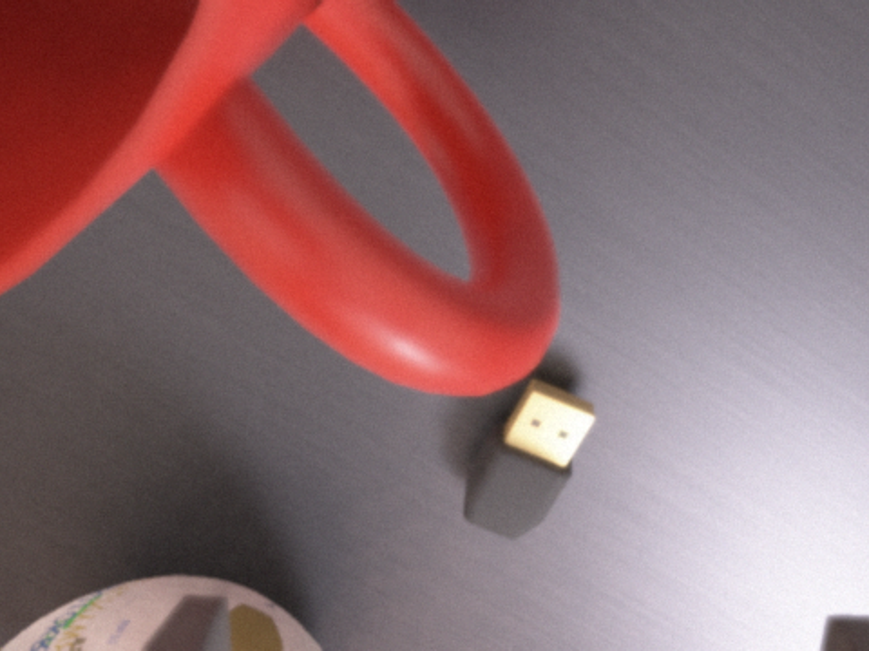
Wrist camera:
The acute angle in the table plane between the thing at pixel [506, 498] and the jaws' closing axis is 69°.
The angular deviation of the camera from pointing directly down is 29°.
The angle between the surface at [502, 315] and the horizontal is 84°.
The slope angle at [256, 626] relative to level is 68°.
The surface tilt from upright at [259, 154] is 37°.
